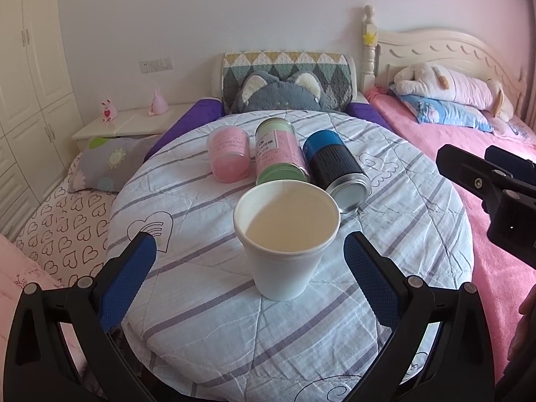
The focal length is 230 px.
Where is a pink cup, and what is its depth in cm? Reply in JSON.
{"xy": [227, 143], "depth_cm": 32.0}
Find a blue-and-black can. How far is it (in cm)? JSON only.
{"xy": [336, 172], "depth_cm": 24.6}
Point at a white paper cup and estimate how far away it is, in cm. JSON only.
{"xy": [285, 222], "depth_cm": 18.8}
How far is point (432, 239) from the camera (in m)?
0.199
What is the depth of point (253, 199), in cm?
17.7
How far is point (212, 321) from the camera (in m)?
0.166
